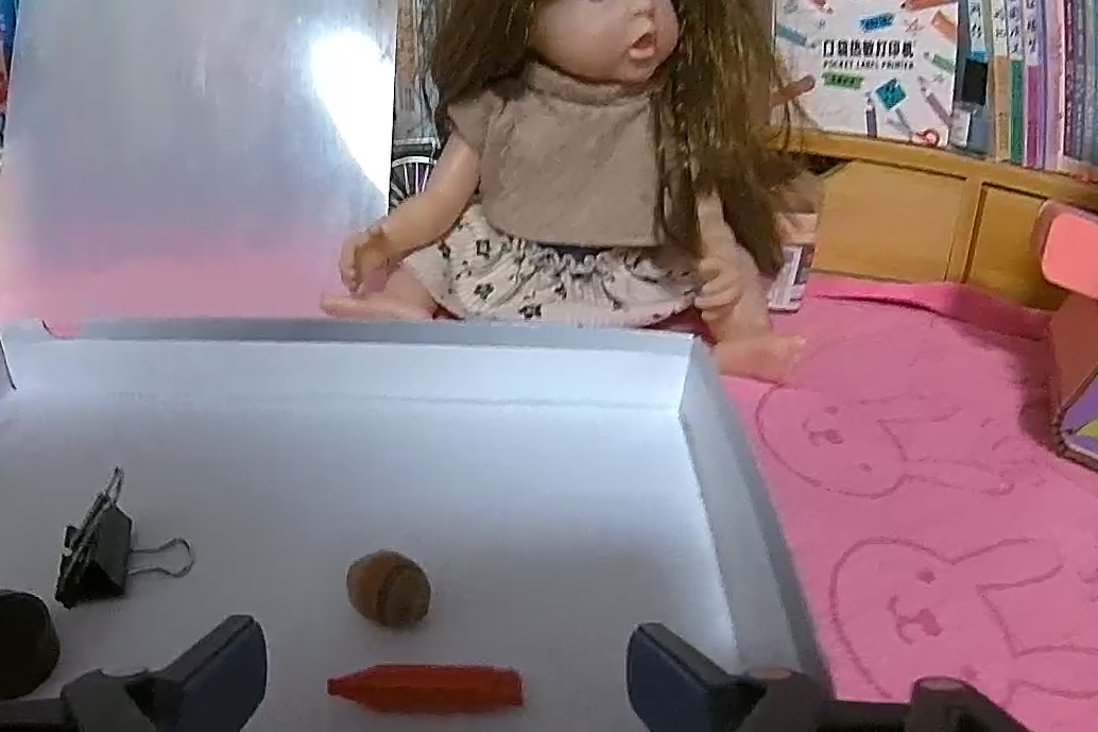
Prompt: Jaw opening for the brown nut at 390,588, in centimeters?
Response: 2 cm

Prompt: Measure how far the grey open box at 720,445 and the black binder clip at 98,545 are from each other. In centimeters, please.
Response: 19 cm

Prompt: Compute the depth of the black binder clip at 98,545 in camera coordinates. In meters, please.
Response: 0.21 m

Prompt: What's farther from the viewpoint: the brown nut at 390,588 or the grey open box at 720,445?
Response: the grey open box

